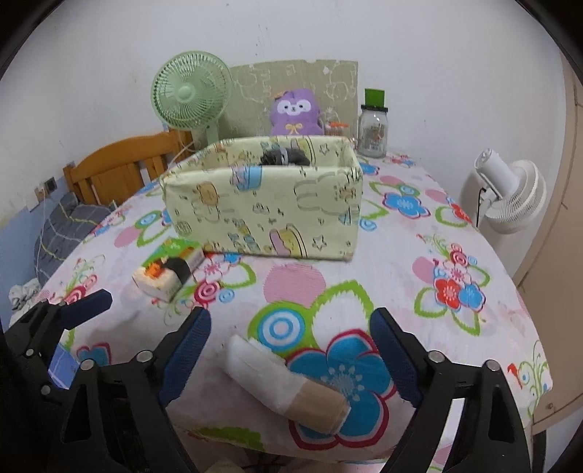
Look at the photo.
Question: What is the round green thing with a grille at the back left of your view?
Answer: It is a fan.

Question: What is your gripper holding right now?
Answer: Nothing.

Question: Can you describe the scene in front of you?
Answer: I see a table with a colorful floral cover, holding a large pale box with a floral pattern, a smaller green and white box, a white and brown item near me and a clear jar with a green lid. Behind the table are a wooden chair, a green fan and a purple toy against a pale wall. A white fan is off to the right, and black gripper parts show at the bottom of my view.

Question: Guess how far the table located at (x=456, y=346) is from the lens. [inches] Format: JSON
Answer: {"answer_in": 5}

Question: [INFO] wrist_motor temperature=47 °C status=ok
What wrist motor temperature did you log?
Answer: 47 °C

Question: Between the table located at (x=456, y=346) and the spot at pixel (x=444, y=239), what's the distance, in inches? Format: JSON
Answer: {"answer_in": 6}

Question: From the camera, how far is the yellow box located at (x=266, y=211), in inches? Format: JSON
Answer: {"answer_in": 8}

